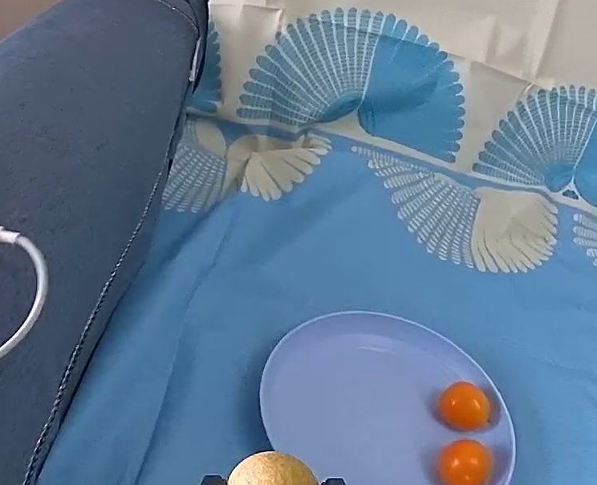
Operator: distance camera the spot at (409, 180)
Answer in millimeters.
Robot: 609 millimeters.
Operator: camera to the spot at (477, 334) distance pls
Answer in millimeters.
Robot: 514 millimeters.
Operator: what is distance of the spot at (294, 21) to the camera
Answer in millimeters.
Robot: 612 millimeters.
